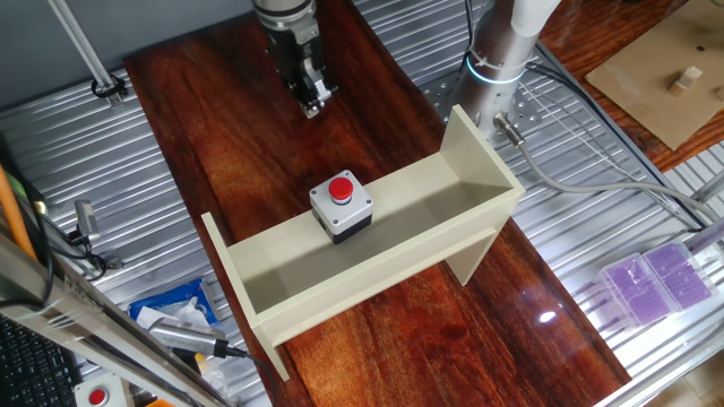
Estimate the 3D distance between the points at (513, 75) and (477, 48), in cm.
9.5
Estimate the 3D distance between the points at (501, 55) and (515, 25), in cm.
8.2
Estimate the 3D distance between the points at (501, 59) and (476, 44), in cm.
5.9
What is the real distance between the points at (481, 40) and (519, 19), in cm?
10.9
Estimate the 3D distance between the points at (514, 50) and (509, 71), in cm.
6.0
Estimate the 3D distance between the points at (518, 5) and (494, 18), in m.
0.078
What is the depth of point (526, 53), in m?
1.022
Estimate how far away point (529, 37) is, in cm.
97.9
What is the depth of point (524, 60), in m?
1.039
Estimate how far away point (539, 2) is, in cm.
88.8
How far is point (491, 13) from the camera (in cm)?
96.7
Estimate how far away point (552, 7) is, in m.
0.930
